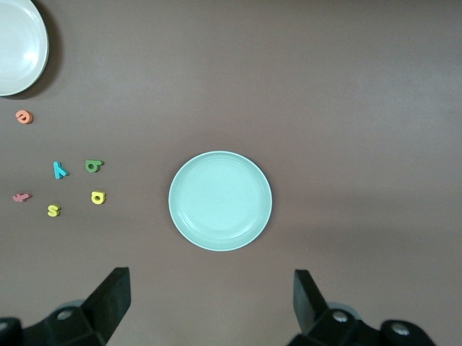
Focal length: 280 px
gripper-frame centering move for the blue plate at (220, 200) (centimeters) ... left 1.0 / down 3.7
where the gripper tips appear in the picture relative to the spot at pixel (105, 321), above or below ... above
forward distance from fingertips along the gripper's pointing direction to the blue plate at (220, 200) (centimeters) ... 38.9
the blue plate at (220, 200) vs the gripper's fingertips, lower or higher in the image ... higher
